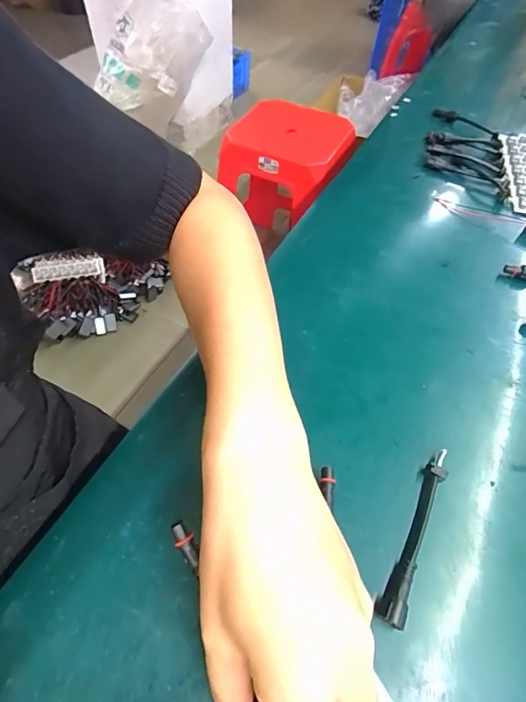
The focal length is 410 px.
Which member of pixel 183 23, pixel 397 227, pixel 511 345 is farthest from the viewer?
pixel 183 23

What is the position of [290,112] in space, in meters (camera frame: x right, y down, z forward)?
(0.073, -0.620, 1.062)

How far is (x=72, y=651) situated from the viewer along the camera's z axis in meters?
0.210

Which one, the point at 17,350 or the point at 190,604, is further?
the point at 17,350

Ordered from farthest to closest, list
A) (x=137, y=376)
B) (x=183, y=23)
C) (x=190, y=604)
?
1. (x=183, y=23)
2. (x=137, y=376)
3. (x=190, y=604)

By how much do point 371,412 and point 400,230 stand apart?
19.9cm

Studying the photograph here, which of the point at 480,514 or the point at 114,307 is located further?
the point at 114,307

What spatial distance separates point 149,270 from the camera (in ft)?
4.170

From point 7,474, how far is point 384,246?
366mm

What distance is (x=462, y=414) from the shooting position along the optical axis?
303 mm

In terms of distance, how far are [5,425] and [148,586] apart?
137 mm

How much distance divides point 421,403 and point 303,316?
0.114m

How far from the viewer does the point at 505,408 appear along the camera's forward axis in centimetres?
30.8

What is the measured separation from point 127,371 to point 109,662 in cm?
104.0

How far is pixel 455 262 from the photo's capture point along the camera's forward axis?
39.6cm

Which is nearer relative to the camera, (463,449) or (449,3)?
(463,449)

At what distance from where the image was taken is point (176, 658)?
21.3 cm

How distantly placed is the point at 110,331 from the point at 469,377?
108.1cm

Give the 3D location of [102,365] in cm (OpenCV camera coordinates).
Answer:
(-45.9, 3.9, 118.6)

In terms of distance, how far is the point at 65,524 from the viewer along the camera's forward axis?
246 millimetres

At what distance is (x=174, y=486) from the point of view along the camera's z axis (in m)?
0.264

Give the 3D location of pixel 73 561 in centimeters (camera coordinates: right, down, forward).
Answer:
(-10.5, 11.6, 23.3)

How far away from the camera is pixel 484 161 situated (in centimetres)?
49.5
